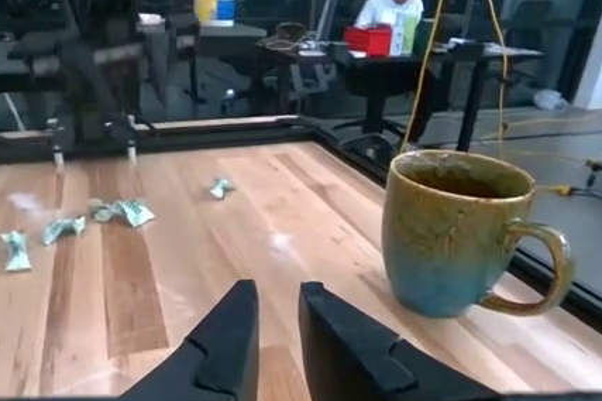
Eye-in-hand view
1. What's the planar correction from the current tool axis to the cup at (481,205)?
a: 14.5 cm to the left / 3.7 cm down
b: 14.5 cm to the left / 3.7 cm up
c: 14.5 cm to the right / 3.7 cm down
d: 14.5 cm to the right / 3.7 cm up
c
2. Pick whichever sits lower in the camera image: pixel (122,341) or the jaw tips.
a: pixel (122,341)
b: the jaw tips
a
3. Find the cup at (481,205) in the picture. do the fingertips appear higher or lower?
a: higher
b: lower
b
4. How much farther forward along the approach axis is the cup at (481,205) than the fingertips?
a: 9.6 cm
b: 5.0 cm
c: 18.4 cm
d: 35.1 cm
c
